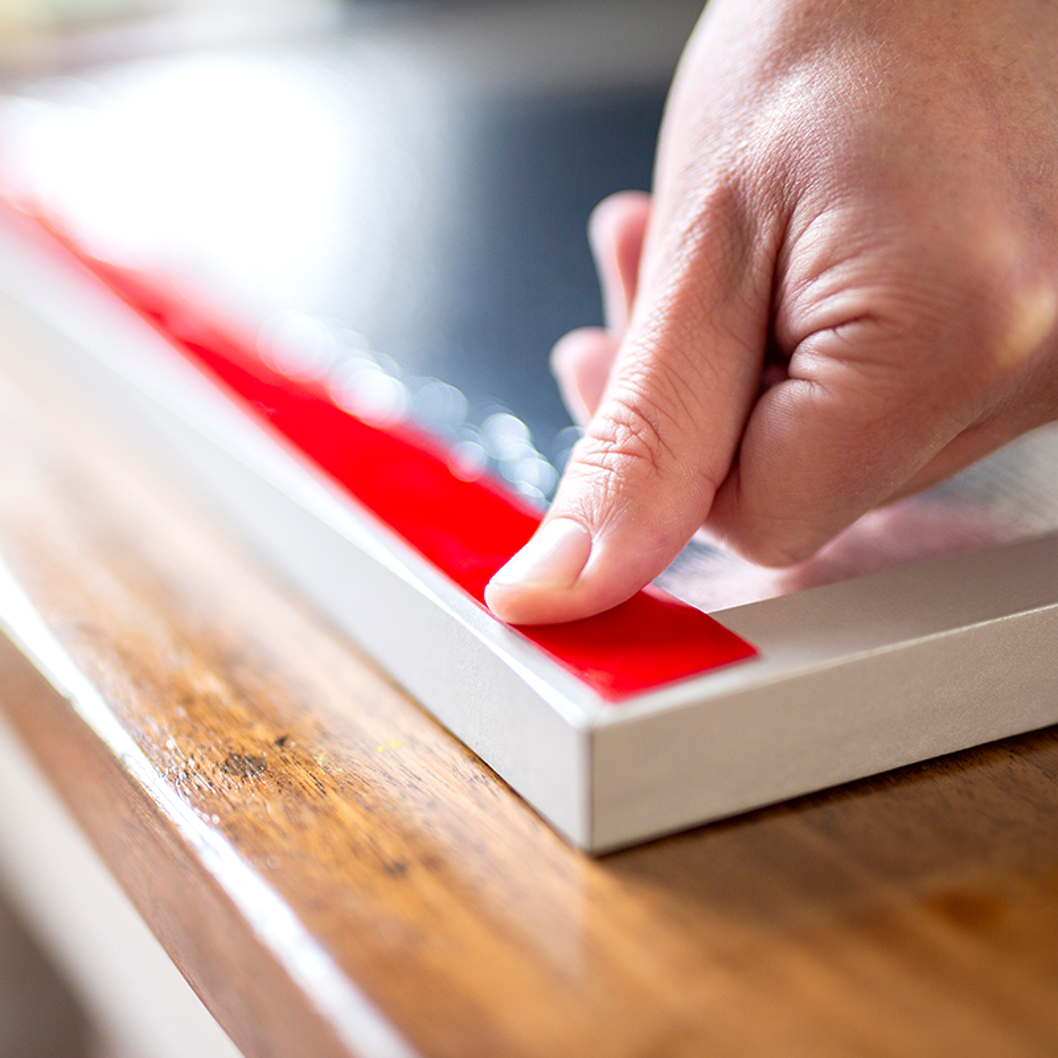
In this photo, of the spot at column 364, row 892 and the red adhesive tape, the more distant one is the red adhesive tape.
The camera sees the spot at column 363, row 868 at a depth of 21.3 cm.
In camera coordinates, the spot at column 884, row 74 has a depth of 24.0 cm.
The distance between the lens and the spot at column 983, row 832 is 21.4 cm.
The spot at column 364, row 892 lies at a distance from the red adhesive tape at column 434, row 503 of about 7.9 cm.
